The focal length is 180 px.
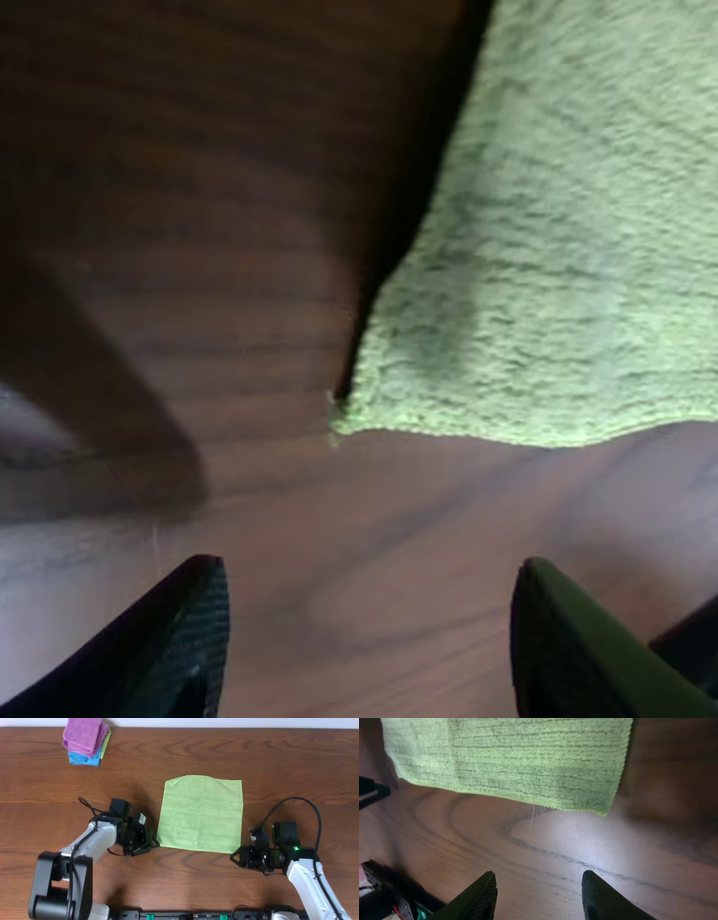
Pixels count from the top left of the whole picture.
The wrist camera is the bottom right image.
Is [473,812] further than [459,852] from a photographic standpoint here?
No

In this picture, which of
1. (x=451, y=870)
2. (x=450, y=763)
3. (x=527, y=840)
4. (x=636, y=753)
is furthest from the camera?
(x=451, y=870)

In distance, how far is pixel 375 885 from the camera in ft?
1.369

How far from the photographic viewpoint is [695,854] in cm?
10.0

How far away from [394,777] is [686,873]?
0.362 m

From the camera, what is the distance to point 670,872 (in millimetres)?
109

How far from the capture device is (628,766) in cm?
10.6

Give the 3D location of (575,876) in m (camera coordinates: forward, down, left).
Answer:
(0.148, 0.047, -0.031)

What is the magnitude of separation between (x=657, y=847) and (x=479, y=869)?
188 mm

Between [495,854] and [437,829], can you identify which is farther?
[437,829]

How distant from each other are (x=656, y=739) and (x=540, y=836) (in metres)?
0.102

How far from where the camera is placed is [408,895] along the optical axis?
1.130 feet

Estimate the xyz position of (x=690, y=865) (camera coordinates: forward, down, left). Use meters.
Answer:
(0.103, 0.027, -0.088)

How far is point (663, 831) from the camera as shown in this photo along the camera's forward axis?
105mm

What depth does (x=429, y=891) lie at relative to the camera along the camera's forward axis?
13.15 inches

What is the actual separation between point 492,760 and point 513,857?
9.3 cm

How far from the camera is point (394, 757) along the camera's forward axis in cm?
24.7

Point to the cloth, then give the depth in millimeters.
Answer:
[510,756], 148 millimeters
